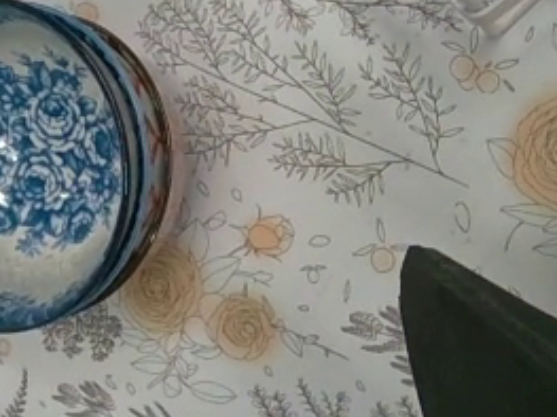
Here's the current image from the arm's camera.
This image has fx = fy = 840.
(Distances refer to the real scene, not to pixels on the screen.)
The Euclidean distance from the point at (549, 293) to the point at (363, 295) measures 0.066m.
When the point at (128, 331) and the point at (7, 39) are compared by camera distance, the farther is the point at (128, 331).
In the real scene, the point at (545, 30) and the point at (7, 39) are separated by 0.194m, point to point.
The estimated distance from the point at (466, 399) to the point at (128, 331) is 0.260m.
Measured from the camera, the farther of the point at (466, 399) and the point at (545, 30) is the point at (545, 30).
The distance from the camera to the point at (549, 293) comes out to 0.301m.
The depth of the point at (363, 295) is 0.325m.
